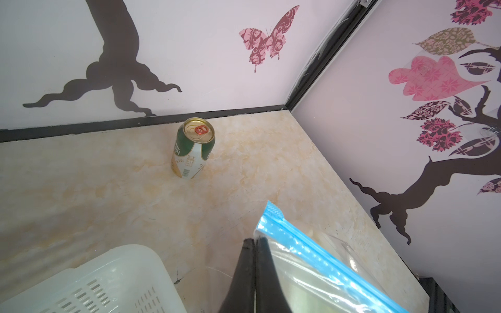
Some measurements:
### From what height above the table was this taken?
0.343 meters

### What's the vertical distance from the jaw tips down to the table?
0.249 meters

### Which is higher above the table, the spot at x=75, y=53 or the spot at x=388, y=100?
the spot at x=388, y=100

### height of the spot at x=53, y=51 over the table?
0.111 meters

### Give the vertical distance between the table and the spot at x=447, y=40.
0.412 meters

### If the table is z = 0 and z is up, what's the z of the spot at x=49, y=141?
0.000 meters

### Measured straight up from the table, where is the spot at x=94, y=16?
0.168 meters

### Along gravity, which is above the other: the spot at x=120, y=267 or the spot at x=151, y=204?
the spot at x=120, y=267

